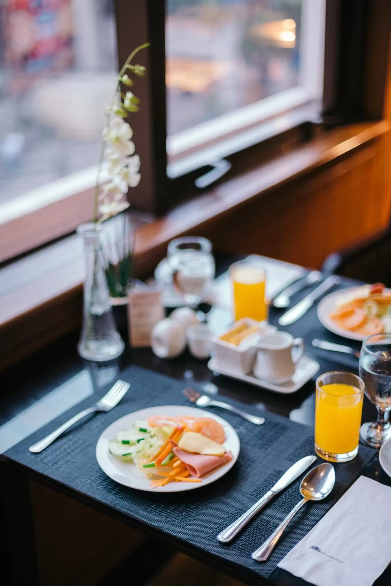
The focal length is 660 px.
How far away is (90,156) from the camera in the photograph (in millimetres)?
2188

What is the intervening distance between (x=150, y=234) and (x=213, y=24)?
1.08 metres

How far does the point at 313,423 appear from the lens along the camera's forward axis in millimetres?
1210

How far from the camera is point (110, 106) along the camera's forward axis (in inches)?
54.6

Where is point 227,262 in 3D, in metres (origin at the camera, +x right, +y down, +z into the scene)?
(0.09, -0.09, 1.91)

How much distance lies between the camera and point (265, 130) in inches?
109

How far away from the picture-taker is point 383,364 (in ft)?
3.72

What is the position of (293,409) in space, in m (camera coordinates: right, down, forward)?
(0.19, 0.22, 1.25)

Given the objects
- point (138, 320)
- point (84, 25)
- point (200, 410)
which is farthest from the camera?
point (84, 25)

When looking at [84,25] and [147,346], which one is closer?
[147,346]

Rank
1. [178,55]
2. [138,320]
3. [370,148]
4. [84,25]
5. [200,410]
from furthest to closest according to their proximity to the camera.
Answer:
1. [370,148]
2. [178,55]
3. [84,25]
4. [138,320]
5. [200,410]

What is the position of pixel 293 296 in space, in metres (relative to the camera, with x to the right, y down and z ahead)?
(0.25, 0.01, 1.71)

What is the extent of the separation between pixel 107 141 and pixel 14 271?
0.51 meters

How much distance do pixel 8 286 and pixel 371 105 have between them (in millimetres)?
2390

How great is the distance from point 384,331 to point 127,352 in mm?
579

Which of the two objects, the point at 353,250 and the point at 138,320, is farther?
the point at 353,250

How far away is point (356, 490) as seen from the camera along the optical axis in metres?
1.03

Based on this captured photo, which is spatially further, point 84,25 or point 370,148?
point 370,148

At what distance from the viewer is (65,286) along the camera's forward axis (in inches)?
61.3

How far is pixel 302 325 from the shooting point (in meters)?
1.56

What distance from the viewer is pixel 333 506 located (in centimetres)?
100

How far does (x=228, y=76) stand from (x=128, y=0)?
96cm

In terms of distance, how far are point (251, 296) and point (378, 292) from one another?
0.31m
